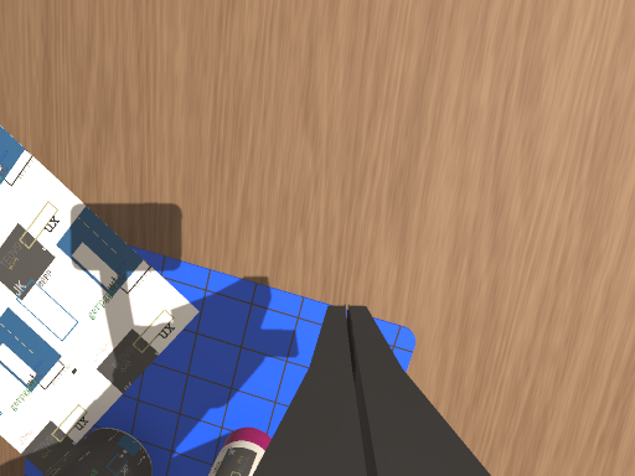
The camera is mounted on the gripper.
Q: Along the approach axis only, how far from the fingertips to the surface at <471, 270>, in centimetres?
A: 10
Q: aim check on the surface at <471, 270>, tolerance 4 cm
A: No.
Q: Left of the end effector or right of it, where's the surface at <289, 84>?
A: left
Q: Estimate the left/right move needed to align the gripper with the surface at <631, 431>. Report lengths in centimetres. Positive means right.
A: +20
